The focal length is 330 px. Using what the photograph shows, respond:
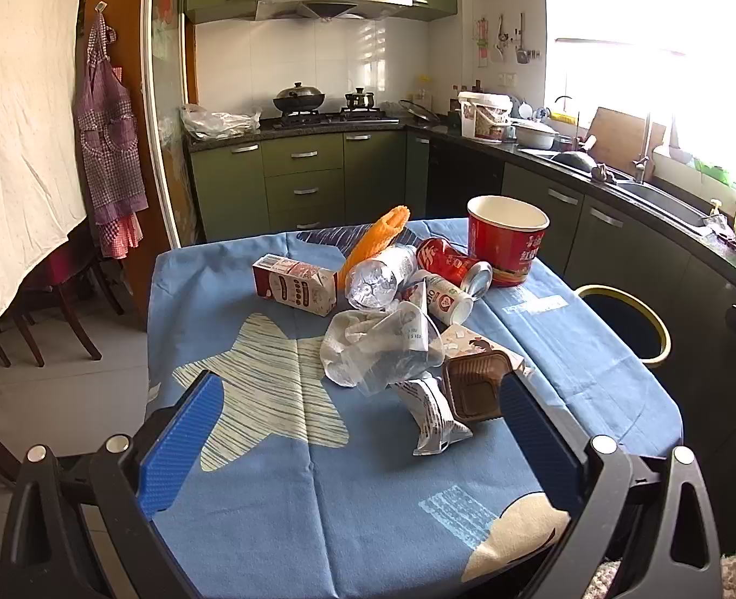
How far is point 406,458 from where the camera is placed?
269 mm

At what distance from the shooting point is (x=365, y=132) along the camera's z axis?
176.5 centimetres

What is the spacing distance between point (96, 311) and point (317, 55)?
2.214 metres

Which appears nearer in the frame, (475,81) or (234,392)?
(234,392)

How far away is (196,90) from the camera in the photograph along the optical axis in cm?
166.7

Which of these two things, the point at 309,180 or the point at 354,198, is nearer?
the point at 309,180

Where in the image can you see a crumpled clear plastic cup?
(385,350)

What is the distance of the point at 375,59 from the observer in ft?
6.421

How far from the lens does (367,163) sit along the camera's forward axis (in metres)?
1.875

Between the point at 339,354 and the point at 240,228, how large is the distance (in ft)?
5.622

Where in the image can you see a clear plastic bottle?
[380,276]

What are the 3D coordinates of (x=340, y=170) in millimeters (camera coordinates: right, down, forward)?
(-159, -753, 1850)

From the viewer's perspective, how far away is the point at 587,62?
108.6 cm

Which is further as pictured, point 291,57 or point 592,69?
point 291,57

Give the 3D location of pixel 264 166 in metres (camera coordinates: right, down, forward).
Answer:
(-0.574, -0.736, 1.687)

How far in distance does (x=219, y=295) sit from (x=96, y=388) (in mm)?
1252

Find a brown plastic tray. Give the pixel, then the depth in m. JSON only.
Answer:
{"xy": [475, 388], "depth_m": 0.307}

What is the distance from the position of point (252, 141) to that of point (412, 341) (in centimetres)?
167.4

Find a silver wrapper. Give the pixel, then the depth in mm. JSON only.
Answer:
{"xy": [431, 415], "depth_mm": 264}

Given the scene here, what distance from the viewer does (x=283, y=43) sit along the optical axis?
1.698 metres

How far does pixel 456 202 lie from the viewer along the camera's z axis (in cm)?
155.6

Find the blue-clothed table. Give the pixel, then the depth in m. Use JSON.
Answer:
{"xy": [255, 496], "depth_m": 0.233}

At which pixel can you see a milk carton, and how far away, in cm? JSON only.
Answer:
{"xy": [296, 285], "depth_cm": 42.4}
